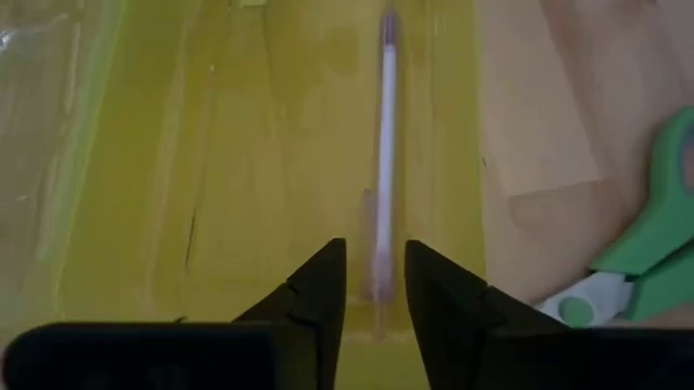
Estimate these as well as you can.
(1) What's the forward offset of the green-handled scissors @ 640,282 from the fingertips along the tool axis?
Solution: About 2.0 cm.
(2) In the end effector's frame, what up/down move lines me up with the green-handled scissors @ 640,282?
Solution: 2.1 cm down.
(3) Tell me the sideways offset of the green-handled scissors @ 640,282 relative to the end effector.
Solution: 10.3 cm to the right.
